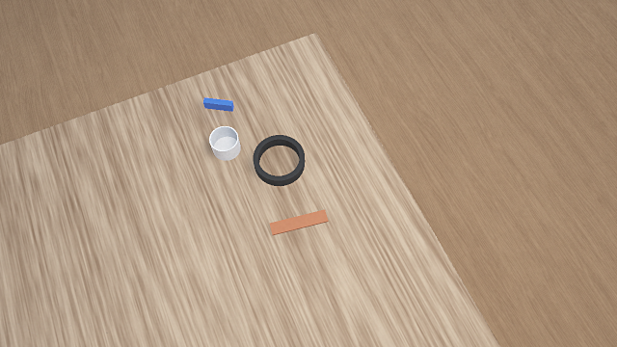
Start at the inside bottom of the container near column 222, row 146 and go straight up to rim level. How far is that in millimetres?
36 millimeters.
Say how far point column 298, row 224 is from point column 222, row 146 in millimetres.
214 millimeters.
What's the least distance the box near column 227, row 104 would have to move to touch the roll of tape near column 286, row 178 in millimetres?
101 millimeters.
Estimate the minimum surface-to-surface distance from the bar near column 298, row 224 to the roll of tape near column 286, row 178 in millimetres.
65 millimeters.
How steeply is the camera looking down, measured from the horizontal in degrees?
64 degrees.
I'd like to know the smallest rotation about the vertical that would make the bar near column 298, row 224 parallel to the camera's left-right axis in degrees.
15 degrees.
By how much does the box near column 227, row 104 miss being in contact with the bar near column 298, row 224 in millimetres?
248 millimeters.
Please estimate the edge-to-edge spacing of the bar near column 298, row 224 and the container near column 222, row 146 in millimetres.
149 millimeters.
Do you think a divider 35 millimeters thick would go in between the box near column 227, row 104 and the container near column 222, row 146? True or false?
True.
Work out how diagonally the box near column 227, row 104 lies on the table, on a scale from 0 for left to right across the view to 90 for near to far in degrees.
8 degrees.
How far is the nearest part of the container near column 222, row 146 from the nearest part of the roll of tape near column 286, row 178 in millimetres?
32 millimeters.
